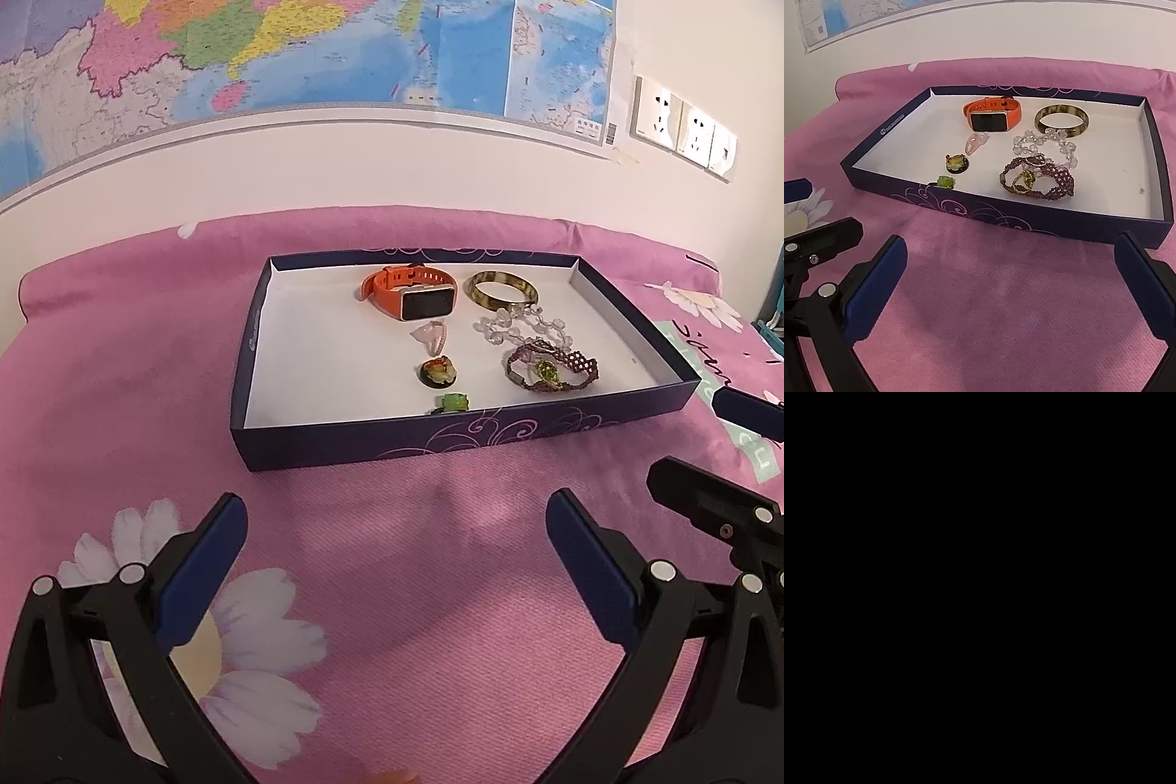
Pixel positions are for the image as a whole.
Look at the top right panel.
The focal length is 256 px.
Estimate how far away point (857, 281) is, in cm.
6.9
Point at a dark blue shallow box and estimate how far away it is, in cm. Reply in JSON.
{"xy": [1008, 215], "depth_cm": 17.6}
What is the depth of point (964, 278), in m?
0.16
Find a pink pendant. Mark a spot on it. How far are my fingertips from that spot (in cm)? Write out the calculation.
Where the fingertips would meet: pixel (1011, 236), depth ~ 12.9 cm
Pink pendant: pixel (976, 142), depth ~ 26.9 cm
Forward = object depth - fingertip depth = 26.9 - 12.9 = 14.0 cm
Right of the fingertips ~ -3.6 cm
Down from the fingertips ~ -6.2 cm
Straight-line distance = sqrt(forward**2 + right**2 + down**2) = sqrt(14.0**2 + (-3.6)**2 + (-6.2)**2) = 15.7 cm
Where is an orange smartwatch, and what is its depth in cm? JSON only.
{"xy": [991, 115], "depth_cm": 27.6}
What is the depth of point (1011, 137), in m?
0.28
